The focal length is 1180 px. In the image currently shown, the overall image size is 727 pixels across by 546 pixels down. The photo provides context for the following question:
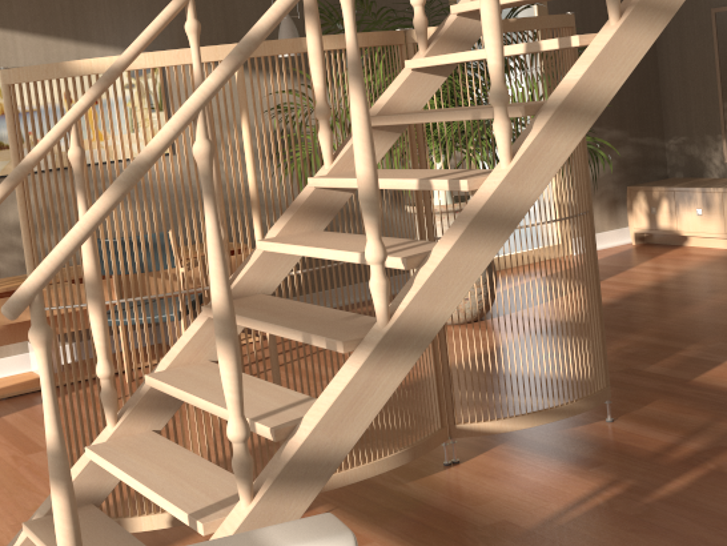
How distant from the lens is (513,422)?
4.54 metres

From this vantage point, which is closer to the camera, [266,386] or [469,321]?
[266,386]

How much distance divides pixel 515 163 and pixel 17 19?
4628mm

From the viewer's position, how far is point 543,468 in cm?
440

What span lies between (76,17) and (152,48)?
1.68 ft

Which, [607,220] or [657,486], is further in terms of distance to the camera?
[607,220]

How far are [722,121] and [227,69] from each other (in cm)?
708

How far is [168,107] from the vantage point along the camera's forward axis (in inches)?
288

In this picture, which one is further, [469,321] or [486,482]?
[469,321]

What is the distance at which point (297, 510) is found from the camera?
9.13 ft

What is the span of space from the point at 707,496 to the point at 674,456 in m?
0.42

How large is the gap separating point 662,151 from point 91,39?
4780 mm

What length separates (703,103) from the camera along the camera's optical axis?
30.0ft

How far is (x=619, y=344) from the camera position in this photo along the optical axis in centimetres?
614

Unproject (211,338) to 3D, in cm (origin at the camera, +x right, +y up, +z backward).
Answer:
(-47, -20, -365)

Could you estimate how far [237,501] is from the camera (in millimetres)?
2863

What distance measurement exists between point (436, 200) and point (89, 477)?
3.90m

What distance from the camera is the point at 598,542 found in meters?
3.68

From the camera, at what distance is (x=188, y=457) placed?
10.7 feet

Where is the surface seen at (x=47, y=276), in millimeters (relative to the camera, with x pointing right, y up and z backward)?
(-659, -7, -2440)

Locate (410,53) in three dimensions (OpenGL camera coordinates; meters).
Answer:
(0.17, 0.80, -4.31)

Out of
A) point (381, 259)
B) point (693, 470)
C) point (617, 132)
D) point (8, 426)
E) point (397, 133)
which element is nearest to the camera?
point (381, 259)

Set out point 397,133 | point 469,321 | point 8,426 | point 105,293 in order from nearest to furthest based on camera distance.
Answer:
point 397,133 → point 8,426 → point 105,293 → point 469,321
